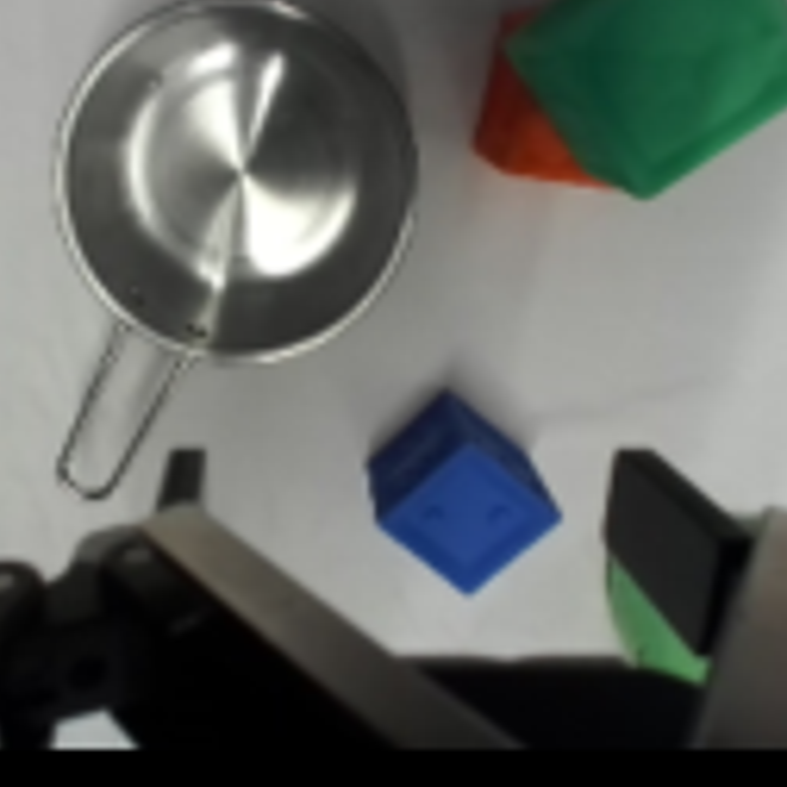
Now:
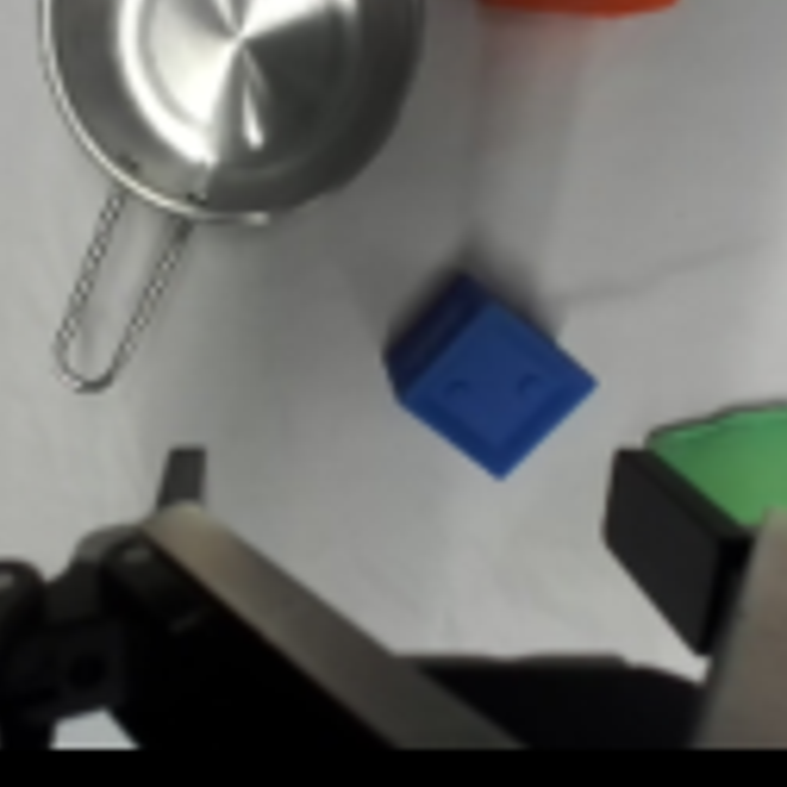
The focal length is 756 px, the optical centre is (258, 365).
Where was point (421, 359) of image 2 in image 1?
[402, 479]
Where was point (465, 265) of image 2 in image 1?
[448, 383]
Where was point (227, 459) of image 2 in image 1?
hidden
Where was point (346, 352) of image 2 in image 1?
[331, 456]
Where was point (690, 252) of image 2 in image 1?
[657, 383]
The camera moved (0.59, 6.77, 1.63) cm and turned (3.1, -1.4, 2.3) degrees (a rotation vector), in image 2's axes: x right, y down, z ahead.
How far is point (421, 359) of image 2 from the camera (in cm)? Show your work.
In image 1: (402, 479)
Lens distortion: small
Without the rotation = (402, 479) rotated by (-3.1, 1.4, -2.3) degrees = (428, 516)
Parallax in y = 516 − 359 = 157 px
Pixels from centre = 516 − 365 = 151 px
Depth = (focal length × move down − pixels from centre × move ahead) / parallax = (756 × 6.77 − 151 × 1.63) / 157 = (5118.12 − 246.13) / 157 = 4871.99 / 157 = 31.0 cm
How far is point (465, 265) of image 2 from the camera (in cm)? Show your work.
In image 1: (448, 383)
Lens distortion: small
Without the rotation = (448, 383) rotated by (-3.1, 1.4, -2.3) degrees = (470, 416)
Parallax in y = 416 − 265 = 151 px
Pixels from centre = 416 − 365 = 51 px
Depth = (focal length × move down − pixels from centre × move ahead) / parallax = (756 × 6.77 − 51 × 1.63) / 151 = (5118.12 − 83.13) / 151 = 5034.99 / 151 = 33.3 cm
